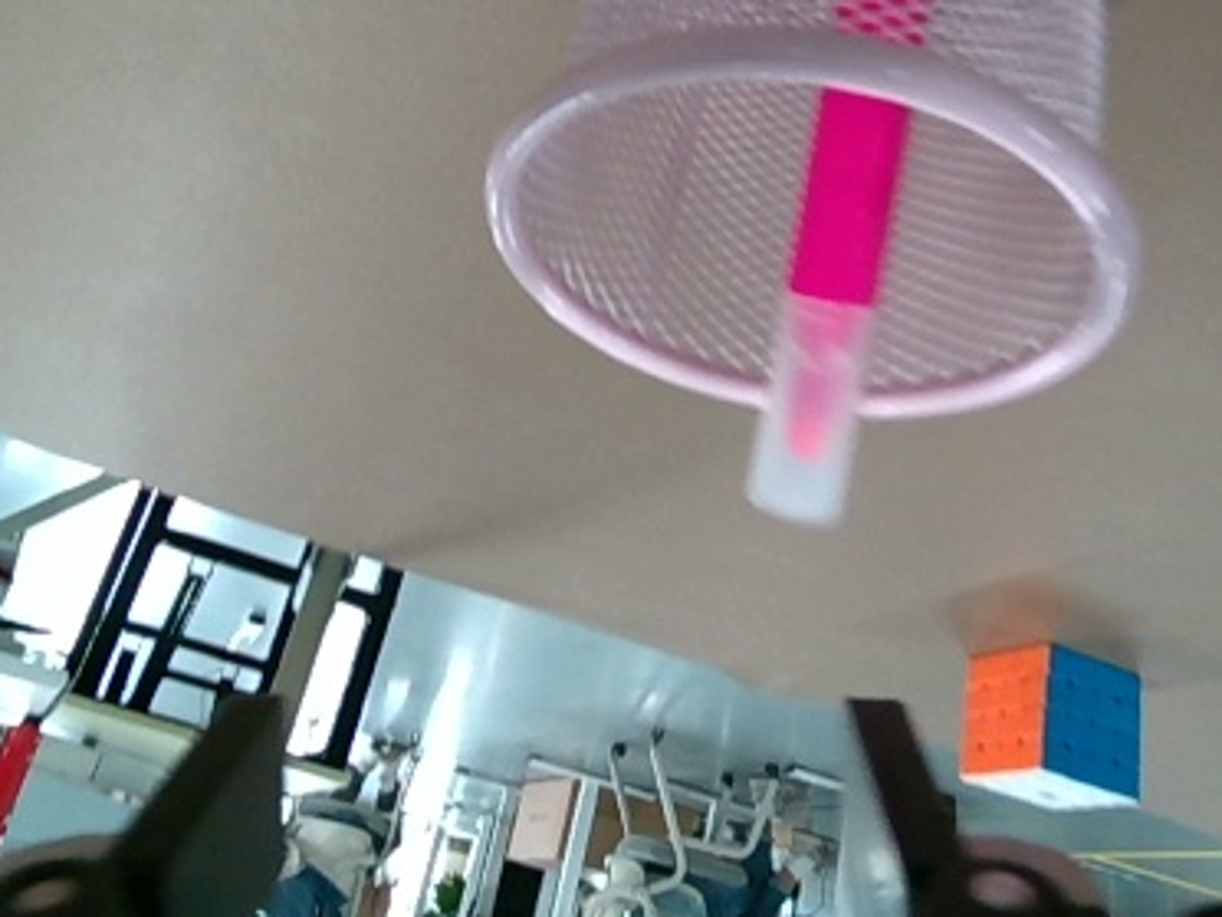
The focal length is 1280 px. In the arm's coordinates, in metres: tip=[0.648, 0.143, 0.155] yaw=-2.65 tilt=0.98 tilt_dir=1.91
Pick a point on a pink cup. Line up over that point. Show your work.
Pink cup: pixel (819, 27)
Spot straight below the gripper: (702, 144)
Error right in the picture ≈ 0.016 m
Error up in the picture ≈ 0.060 m
Picture right, in the arm's axes = (cos(yaw), sin(yaw)) = (cos(-2.65), sin(-2.65)) = (-0.882, -0.472)
Picture up, in the arm's axes = (-sin(yaw), cos(yaw)) = (0.472, -0.882)
Move = error right × picture right + error up × picture up = 0.016 × (-0.882, -0.472) + 0.060 × (0.472, -0.882) = (0.014, -0.060) m
Target = tip + move = (0.648, 0.143) + (0.014, -0.060) = (0.662, 0.083) m
Length of the move = √(0.014² + (-0.060)²) = 0.062 m
Lined up before moving (within 0.02 m)? 0.062 ≥ 0.02, so no
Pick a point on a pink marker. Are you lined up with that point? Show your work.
Pink marker: pixel (852, 142)
Spot straight below the gripper: (702, 144)
Error right in the picture ≈ 0.024 m
Error up in the picture ≈ 0.004 m
Picture right, in the arm's axes = (cos(yaw), sin(yaw)) = (cos(-2.65), sin(-2.65)) = (-0.882, -0.472)
Picture up, in the arm's axes = (-sin(yaw), cos(yaw)) = (0.472, -0.882)
Move = error right × picture right + error up × picture up = 0.024 × (-0.882, -0.472) + 0.004 × (0.472, -0.882) = (-0.019, -0.015) m
Target = tip + move = (0.648, 0.143) + (-0.019, -0.015) = (0.629, 0.128) m
Length of the move = √((-0.019)² + (-0.015)²) = 0.024 m
Lined up (within 0.02 m)? 0.024 ≥ 0.02, so no
